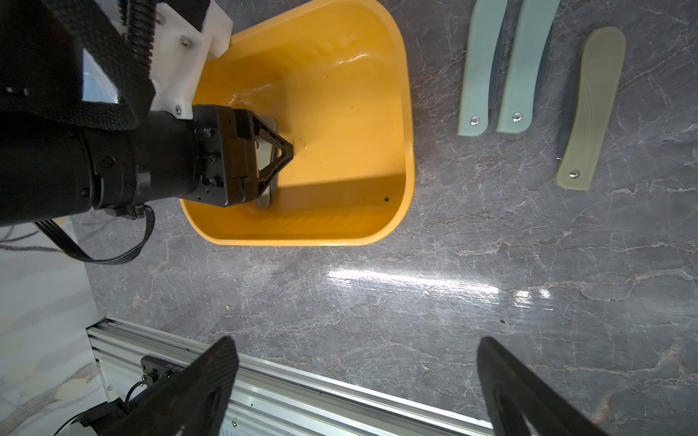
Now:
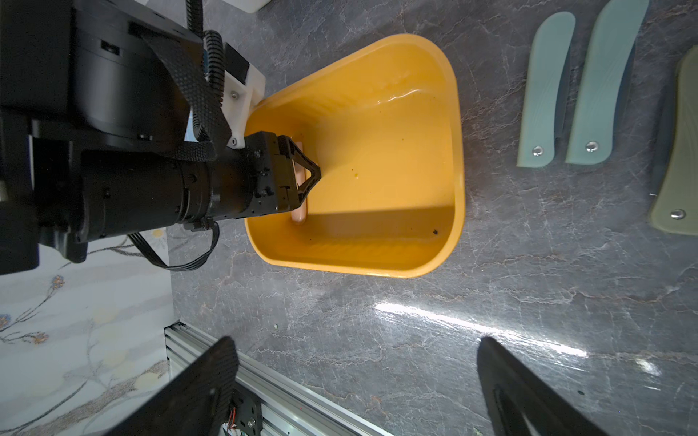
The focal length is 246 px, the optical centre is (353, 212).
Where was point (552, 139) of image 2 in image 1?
[486, 110]
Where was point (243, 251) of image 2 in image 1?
[180, 234]
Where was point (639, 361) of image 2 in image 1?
[543, 291]
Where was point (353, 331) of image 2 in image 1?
[311, 300]
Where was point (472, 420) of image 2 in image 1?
[421, 358]
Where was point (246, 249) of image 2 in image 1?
[184, 230]
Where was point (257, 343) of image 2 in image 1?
[207, 327]
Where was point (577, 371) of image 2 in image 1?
[500, 306]
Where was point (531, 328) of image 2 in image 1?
[467, 277]
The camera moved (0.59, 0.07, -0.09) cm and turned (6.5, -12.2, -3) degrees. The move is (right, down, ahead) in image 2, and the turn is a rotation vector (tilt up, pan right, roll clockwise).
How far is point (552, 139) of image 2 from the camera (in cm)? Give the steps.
Same point in image 1: (486, 110)
Lens distortion: small, but non-square pixels can throw off triangulation
Estimated depth: about 17.3 cm
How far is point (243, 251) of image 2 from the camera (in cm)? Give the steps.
Same point in image 1: (180, 234)
Lens distortion: small
Corrected for the turn = (180, 234) rotated by (-6.5, 12.2, 3) degrees = (246, 252)
Disparity in x = 246 - 243 = 3 px, too small to triangulate
Estimated depth: about 42.0 cm
